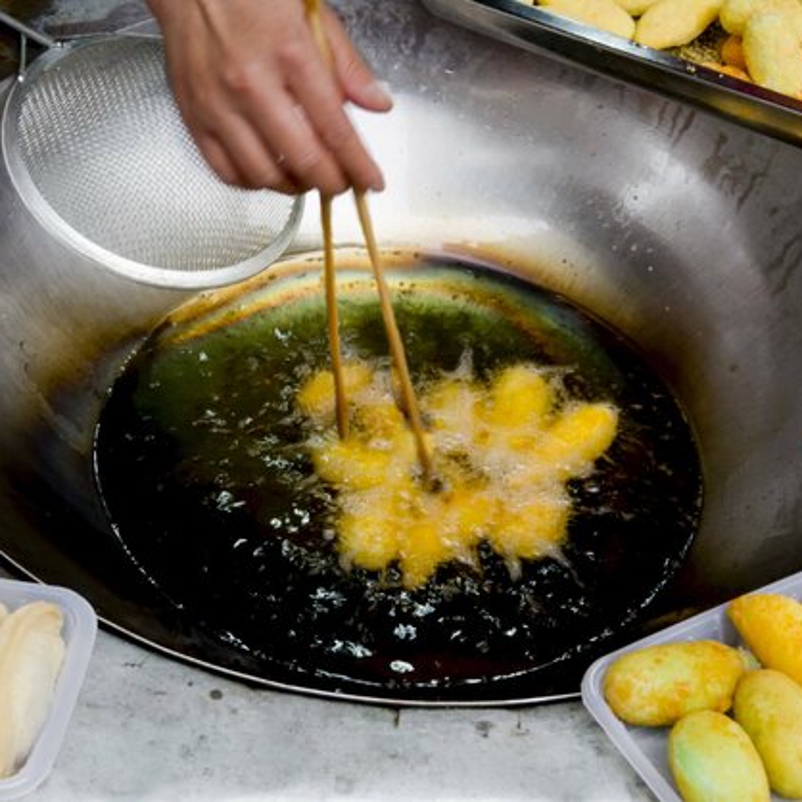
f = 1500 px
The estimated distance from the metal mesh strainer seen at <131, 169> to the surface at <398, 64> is 0.199 metres.
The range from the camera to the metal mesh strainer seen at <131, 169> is 0.878 metres.
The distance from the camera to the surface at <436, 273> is 0.970 metres.
